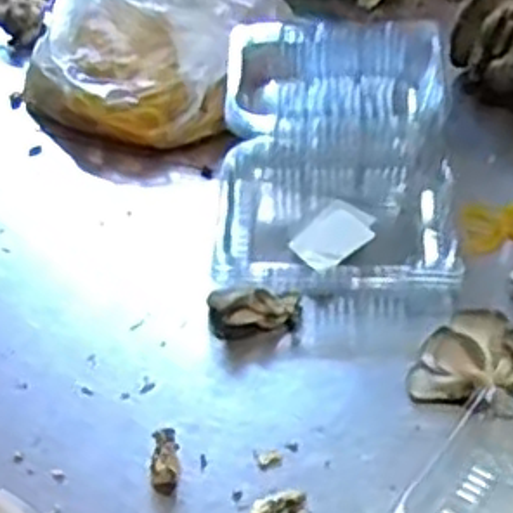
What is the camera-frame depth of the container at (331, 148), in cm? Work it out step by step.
Opposite edges: (337, 21), (337, 345)
Physical span parallel to the image plane ~ 28.2 cm
Apparent span = 345 - 21 = 324 px
Focal length ~ 960 px
Depth = focal length * physical span / apparent span = 960 * 28.2 / 324 = 83.6 cm
